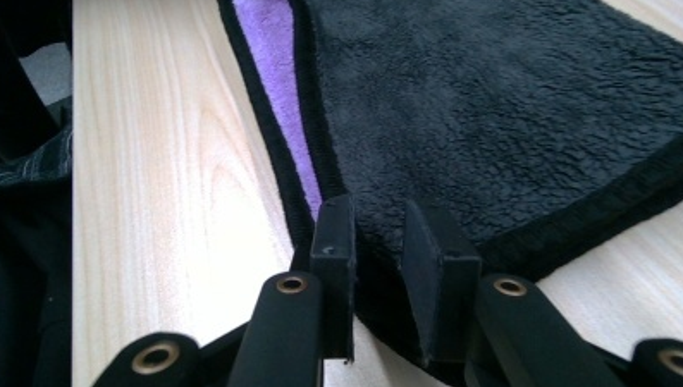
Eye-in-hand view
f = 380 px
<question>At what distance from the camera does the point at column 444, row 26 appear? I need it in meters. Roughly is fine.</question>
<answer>0.18 meters</answer>
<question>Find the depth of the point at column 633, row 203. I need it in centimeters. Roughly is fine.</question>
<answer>12 centimeters</answer>
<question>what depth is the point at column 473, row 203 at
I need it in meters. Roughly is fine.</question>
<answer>0.11 meters</answer>
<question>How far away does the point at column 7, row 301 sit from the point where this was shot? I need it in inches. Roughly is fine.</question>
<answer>8 inches</answer>
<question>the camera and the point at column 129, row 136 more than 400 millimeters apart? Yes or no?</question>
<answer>no</answer>
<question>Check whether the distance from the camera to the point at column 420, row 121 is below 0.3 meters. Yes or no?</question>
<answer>yes</answer>
